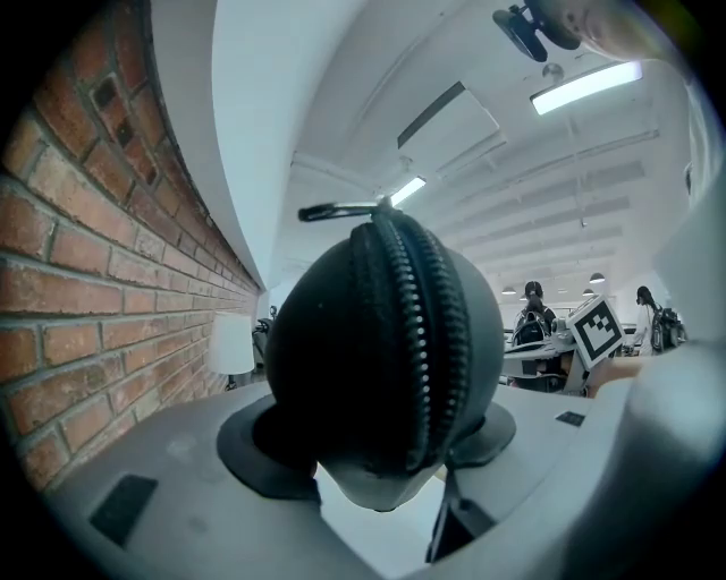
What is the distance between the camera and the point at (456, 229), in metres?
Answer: Roughly 3.855 metres.
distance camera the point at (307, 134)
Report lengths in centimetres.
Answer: It's roughly 150.6 centimetres from the lens.
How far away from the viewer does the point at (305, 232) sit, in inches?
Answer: Depth: 121.2 inches.
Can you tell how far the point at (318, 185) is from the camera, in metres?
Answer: Depth: 2.404 metres.
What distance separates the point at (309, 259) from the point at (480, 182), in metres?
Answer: My estimate is 3.373 metres.
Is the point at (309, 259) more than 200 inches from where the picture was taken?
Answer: No.
